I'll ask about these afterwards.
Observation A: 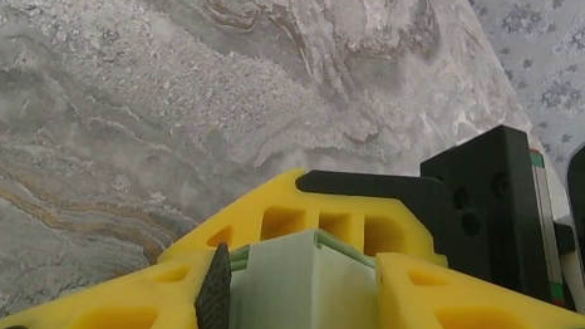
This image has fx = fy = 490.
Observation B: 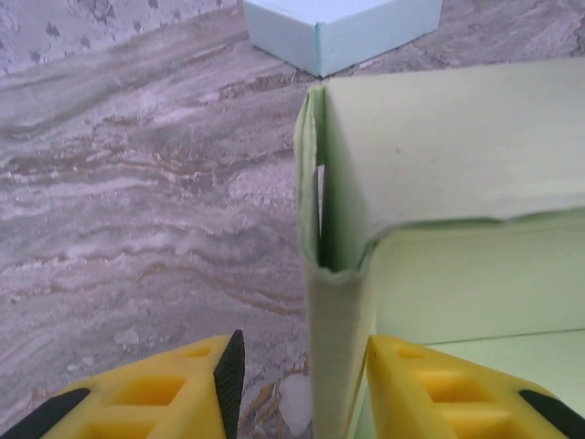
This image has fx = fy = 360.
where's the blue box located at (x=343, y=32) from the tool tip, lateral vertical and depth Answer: Right 0.032 m, then up 0.084 m, then forward 0.245 m.
